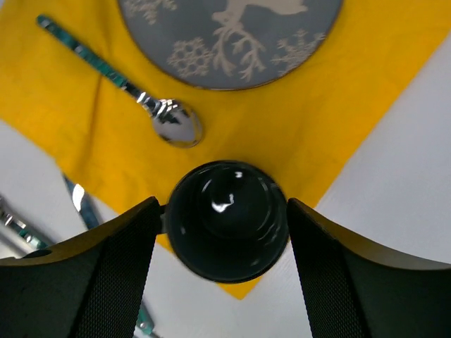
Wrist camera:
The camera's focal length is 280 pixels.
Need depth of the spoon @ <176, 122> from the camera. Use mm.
260mm
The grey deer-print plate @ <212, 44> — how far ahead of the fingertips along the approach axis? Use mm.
178mm
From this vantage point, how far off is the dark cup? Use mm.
275mm
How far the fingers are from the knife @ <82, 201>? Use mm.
211mm
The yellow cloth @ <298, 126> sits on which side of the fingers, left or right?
Right
